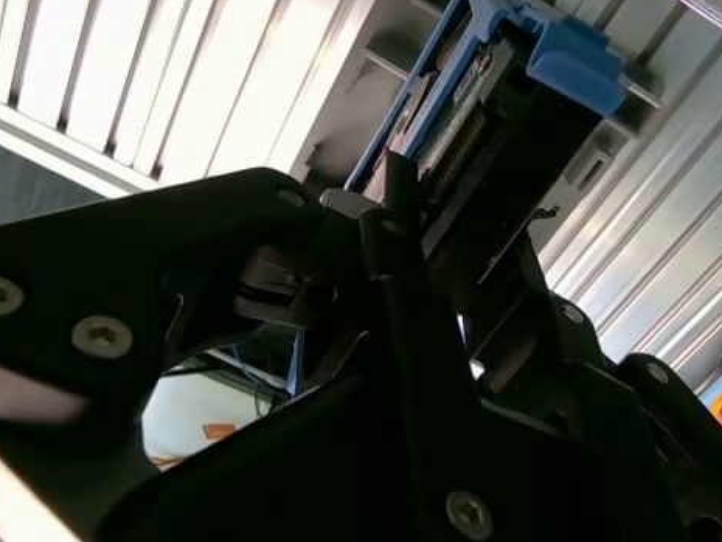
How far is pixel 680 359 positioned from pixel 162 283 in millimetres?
555

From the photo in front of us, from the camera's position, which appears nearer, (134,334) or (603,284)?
(134,334)

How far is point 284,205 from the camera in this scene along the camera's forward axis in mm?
108

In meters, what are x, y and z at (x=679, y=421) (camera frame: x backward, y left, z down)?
(-0.104, -0.056, 0.027)

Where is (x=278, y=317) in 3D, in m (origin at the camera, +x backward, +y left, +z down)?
(-0.112, 0.015, 0.008)

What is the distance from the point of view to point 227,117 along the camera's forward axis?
1.570 feet

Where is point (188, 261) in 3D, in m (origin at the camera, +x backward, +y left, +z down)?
(-0.092, 0.025, -0.001)

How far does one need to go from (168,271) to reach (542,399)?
6.3cm

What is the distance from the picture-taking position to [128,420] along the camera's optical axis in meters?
0.072

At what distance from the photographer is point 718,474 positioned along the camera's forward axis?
0.095 metres

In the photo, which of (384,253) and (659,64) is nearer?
(384,253)

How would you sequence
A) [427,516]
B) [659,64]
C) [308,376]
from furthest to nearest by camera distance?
[659,64], [308,376], [427,516]

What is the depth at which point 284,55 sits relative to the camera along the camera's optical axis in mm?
448

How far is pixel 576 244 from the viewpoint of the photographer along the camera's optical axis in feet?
1.613

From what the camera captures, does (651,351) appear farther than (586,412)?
Yes

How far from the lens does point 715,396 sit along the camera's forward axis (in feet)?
1.665

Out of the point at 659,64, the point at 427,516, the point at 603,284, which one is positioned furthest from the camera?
the point at 603,284

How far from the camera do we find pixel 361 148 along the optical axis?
0.468 m

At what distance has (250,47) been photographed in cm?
44.9

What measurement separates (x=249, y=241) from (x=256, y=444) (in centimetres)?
3.9

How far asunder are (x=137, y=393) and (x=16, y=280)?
0.83 inches

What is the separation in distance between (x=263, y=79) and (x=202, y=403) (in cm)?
122.1
